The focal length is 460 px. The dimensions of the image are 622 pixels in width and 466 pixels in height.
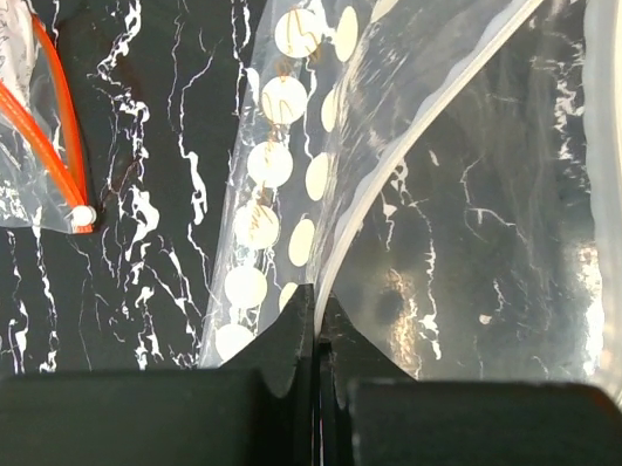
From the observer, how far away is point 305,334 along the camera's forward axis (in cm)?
10.3

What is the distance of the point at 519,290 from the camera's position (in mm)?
242

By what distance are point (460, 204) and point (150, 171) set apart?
22.9cm

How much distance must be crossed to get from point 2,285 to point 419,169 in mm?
396

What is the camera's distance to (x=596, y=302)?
0.743 ft

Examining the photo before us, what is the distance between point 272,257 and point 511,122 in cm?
16.6

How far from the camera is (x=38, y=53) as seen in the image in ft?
1.271

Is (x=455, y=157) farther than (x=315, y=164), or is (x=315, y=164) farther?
(x=315, y=164)

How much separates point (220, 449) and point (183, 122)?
33.2 centimetres

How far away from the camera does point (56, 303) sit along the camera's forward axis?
39.8 centimetres

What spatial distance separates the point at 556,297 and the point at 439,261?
0.208 feet

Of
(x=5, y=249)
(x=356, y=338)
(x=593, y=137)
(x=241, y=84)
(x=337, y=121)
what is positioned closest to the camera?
(x=356, y=338)

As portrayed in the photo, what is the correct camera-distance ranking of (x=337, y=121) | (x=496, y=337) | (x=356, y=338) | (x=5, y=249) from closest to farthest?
1. (x=356, y=338)
2. (x=496, y=337)
3. (x=337, y=121)
4. (x=5, y=249)

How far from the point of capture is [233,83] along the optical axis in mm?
318

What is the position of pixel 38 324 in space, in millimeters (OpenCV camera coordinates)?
(-243, 82, 409)

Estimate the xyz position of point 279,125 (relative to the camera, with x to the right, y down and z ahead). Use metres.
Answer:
(-0.021, -0.071, 0.304)

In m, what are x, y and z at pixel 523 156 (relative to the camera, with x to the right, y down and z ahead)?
(0.114, -0.041, 0.241)

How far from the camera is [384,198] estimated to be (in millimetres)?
274

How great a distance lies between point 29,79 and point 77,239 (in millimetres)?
137

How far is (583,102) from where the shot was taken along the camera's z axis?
0.228 meters

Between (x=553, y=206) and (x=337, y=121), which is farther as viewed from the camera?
(x=337, y=121)

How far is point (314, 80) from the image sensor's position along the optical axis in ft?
0.959

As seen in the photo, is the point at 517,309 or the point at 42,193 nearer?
the point at 517,309
